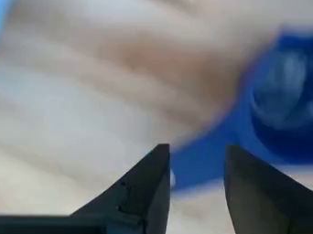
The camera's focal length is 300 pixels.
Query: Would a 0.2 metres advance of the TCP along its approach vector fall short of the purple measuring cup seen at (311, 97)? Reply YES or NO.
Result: NO
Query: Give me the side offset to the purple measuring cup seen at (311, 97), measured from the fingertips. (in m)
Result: right by 0.079 metres
